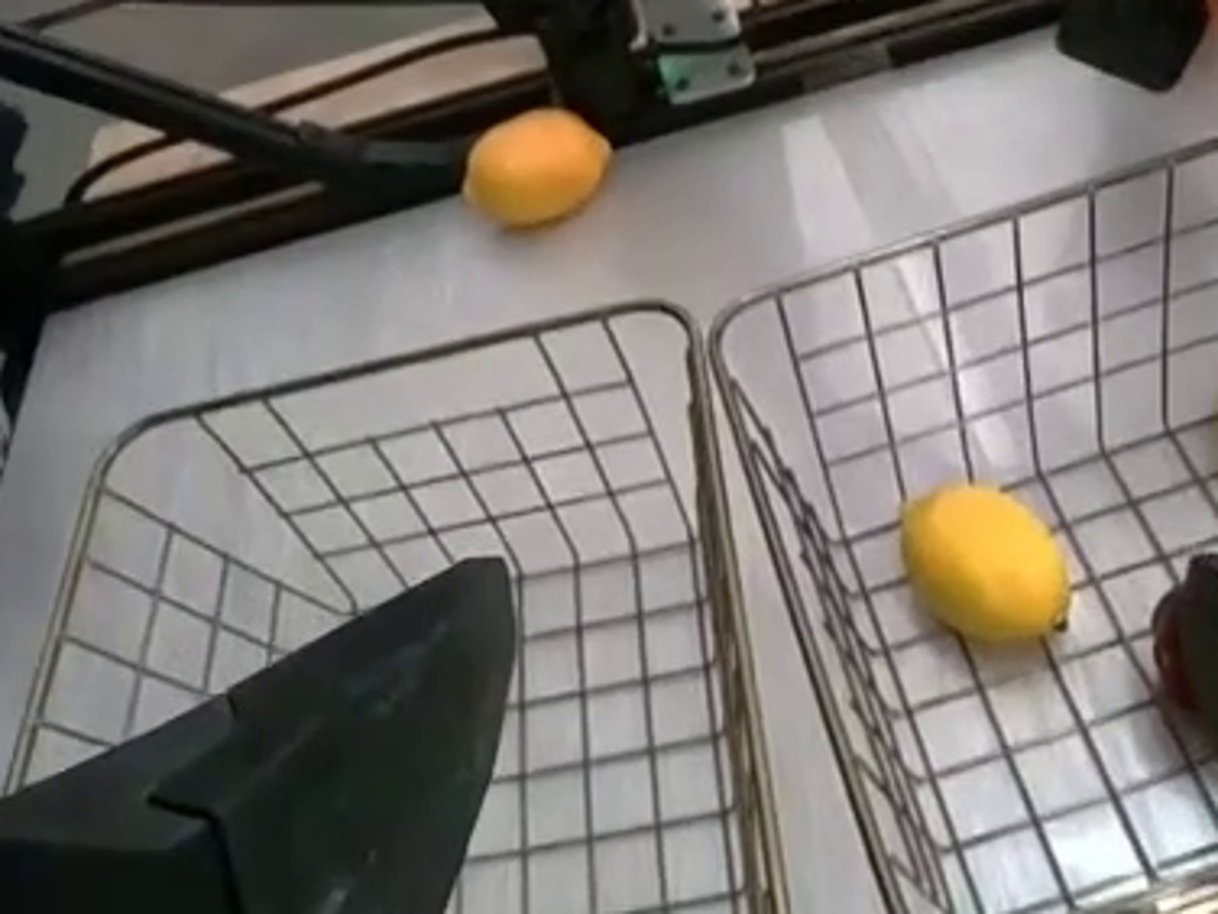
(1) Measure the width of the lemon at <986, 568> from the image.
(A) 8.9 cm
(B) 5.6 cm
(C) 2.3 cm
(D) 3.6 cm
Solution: (B)
